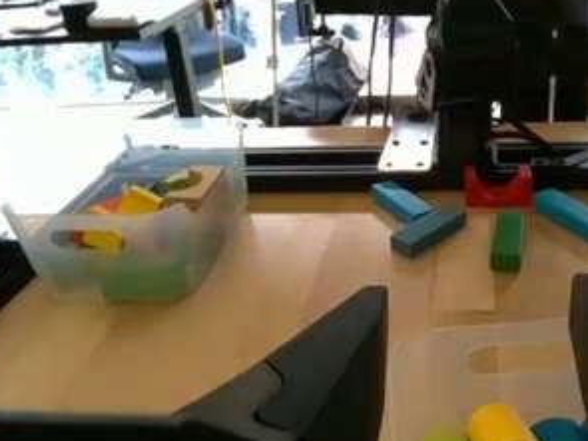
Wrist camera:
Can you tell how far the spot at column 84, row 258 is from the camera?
Approximately 51.4 cm.
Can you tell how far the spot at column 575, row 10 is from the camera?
Approximately 34.5 cm.
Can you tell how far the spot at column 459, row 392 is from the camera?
Approximately 39.3 cm.
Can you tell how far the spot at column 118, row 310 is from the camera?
Approximately 52.6 cm.
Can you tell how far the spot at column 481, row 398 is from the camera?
Approximately 38.5 cm.
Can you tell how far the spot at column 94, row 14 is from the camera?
Approximately 195.8 cm.
